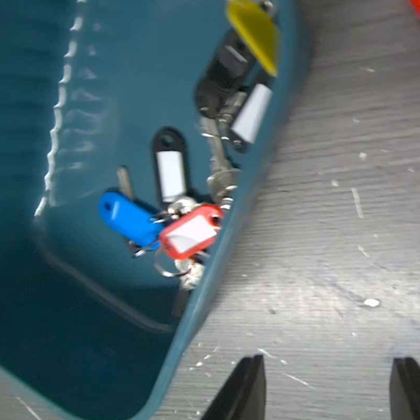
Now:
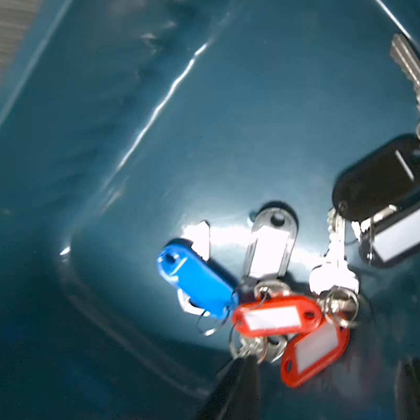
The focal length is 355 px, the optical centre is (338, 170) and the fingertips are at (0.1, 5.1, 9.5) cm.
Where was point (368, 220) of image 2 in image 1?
[229, 113]
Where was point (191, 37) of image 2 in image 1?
[66, 18]
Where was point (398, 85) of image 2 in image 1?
out of view
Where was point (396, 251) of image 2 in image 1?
[253, 128]
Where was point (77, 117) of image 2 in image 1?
out of view
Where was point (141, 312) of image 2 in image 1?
[104, 270]
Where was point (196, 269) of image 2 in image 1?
[127, 210]
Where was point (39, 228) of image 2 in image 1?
[10, 205]
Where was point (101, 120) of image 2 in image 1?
[24, 97]
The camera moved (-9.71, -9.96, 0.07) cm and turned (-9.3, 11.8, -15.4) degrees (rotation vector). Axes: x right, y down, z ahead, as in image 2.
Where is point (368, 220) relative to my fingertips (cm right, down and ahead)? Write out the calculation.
Same point in image 1: (229, 113)
Lens distortion: small
Without the rotation = (229, 113) rotated by (9.3, -11.8, 15.4) degrees = (166, 2)
Disparity in y = 2 - 220 = -218 px
Pixels from centre = 2 - 170 = -168 px
Depth = (focal length * move down - pixels from centre * move ahead) / disparity = (355 * (-9.96) - (-168) * 0.07) / (-218) = (-3535.8 - (-11.76)) / (-218) = -3524.04 / (-218) = 16.2 cm
Right of the camera ≈ 1.4 cm
Down from the camera ≈ 2.1 cm
From the fingertips = (right, down, depth) - fingertips = (1.4, 2.1, 16.2) - (0.1, 5.1, 9.5) = (1.3, -3.0, 6.7) cm
Would the fingertips close on that exact spot? no
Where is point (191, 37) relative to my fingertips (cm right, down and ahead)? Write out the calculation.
Same point in image 1: (66, 18)
Lens distortion: small
Without the rotation = (66, 18) rotated by (9.3, -11.8, 15.4) degrees = (-38, -205)
Disparity in y = -205 - 37 = -242 px
Pixels from centre = -205 - 170 = -375 px
Depth = (focal length * move down - pixels from centre * move ahead) / disparity = (355 * (-9.96) - (-375) * 0.07) / (-242) = (-3535.8 - (-26.25)) / (-242) = -3509.55 / (-242) = 14.5 cm
Right of the camera ≈ -6.0 cm
Down from the camera ≈ -5.1 cm
From the fingertips = (right, down, depth) - fingertips = (-6.0, -5.1, 14.5) - (0.1, 5.1, 9.5) = (-6.1, -10.2, 5.0) cm
Would the fingertips close on that exact spot? no
